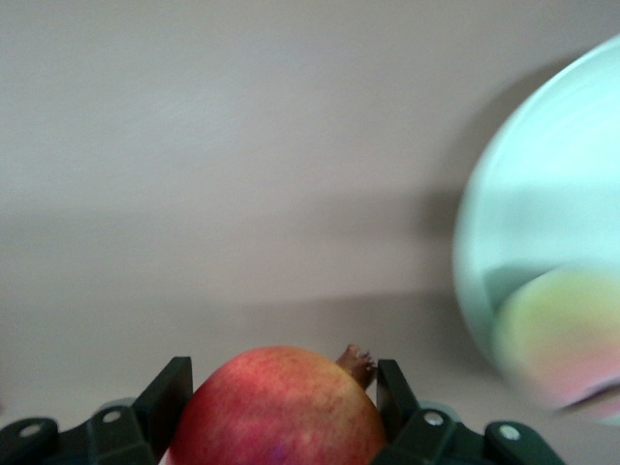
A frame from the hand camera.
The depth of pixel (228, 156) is 9.8 in.
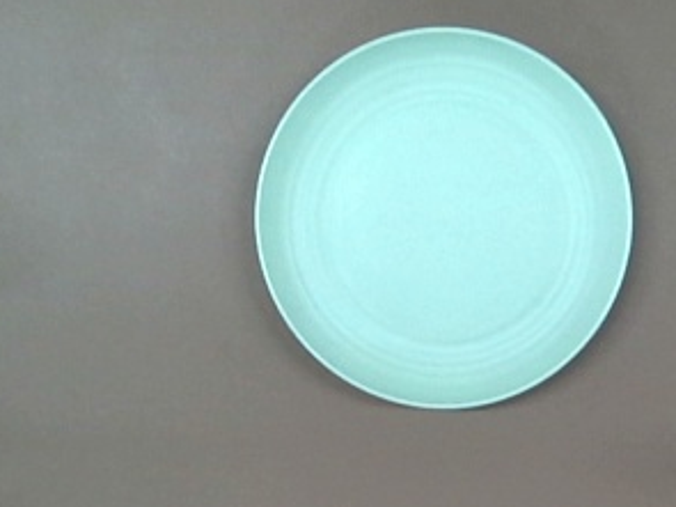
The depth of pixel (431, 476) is 22.0 in.
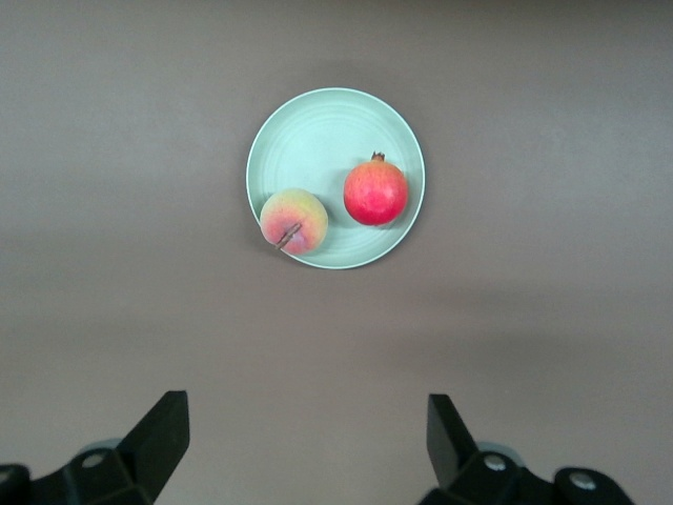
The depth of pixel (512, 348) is 22.3 in.
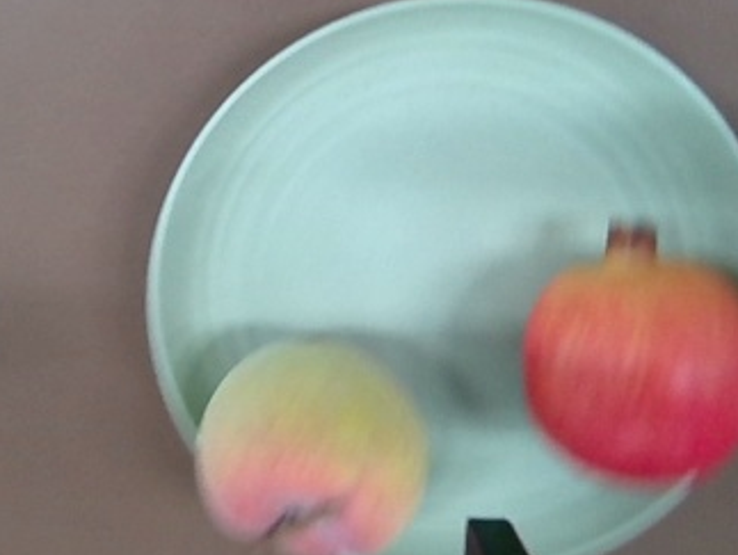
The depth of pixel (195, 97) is 13.1 in.
